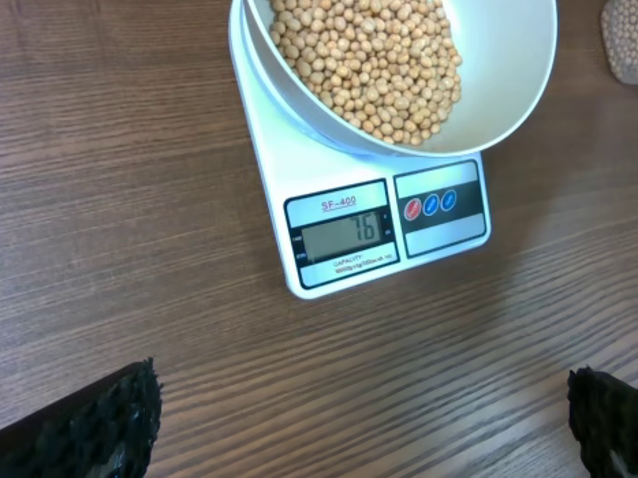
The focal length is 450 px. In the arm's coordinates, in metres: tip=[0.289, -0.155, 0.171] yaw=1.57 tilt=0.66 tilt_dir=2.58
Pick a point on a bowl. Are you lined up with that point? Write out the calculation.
Bowl: at (503, 18)
Spot straight below the gripper: (257, 313)
Error right in the picture ≈ 0.125 m
Error up in the picture ≈ 0.175 m
Picture right, in the arm's axes = (cos(yaw), sin(yaw)) = (cos(1.57), sin(1.57)) = (0.001, 1.000)
Picture up, in the arm's axes = (-sin(yaw), cos(yaw)) = (-1.000, 0.001)
Move = error right × picture right + error up × picture up = 0.125 × (0.001, 1.000) + 0.175 × (-1.000, 0.001) = (-0.175, 0.125) m
Target = tip + move = (0.289, -0.155) + (-0.175, 0.125) = (0.114, -0.030) m
Length of the move = √((-0.175)² + 0.125²) = 0.215 m
Lined up (within 0.02 m)? 0.215 ≥ 0.02, so no
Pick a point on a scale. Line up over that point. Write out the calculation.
Scale: at (376, 213)
Spot straight below the gripper: (257, 313)
Error right in the picture ≈ 0.068 m
Error up in the picture ≈ 0.063 m
Picture right, in the arm's axes = (cos(yaw), sin(yaw)) = (cos(1.57), sin(1.57)) = (0.001, 1.000)
Picture up, in the arm's axes = (-sin(yaw), cos(yaw)) = (-1.000, 0.001)
Move = error right × picture right + error up × picture up = 0.068 × (0.001, 1.000) + 0.063 × (-1.000, 0.001) = (-0.063, 0.068) m
Target = tip + move = (0.289, -0.155) + (-0.063, 0.068) = (0.226, -0.087) m
Length of the move = √((-0.063)² + 0.068²) = 0.093 m
Lined up before moving (within 0.02 m)? 0.093 ≥ 0.02, so no
